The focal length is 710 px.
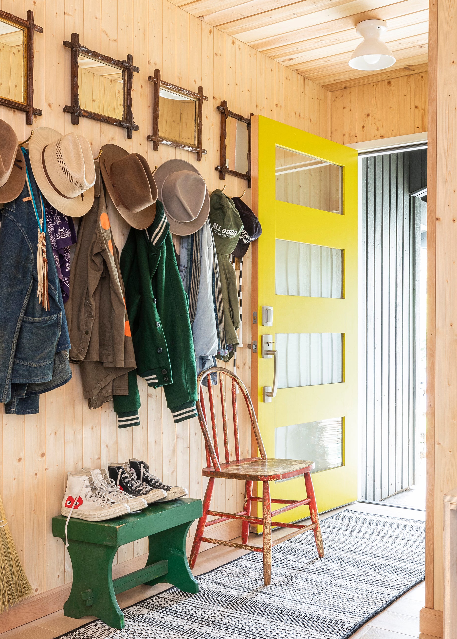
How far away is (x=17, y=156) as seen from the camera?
259cm

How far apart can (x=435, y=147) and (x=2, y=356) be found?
1.68m

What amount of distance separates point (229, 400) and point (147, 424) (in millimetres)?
576

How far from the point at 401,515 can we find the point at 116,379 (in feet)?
6.73

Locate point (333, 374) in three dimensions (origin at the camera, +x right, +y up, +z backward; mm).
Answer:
(632, -334, -4258)

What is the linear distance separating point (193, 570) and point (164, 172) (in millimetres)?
1784

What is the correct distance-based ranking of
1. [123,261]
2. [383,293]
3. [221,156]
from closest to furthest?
[123,261]
[221,156]
[383,293]

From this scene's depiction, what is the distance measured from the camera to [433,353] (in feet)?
8.19

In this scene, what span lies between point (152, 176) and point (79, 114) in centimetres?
37

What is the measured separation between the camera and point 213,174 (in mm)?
3646

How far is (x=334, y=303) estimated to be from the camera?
13.9 feet

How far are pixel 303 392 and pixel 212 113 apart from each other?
1578 mm

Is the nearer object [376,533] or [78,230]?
[78,230]

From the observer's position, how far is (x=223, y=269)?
356cm

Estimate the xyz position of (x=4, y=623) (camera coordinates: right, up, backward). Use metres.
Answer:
(-0.80, -1.09, -2.57)

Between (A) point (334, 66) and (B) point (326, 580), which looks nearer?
(B) point (326, 580)

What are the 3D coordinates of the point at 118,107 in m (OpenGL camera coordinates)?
(-0.47, 0.91, -3.11)

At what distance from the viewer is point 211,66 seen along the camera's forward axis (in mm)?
3661

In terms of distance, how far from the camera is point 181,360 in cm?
304

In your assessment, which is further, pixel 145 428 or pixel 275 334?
pixel 275 334

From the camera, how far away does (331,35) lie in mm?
3760

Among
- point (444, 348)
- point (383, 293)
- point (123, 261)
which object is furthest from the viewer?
point (383, 293)

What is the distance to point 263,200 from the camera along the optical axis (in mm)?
3800
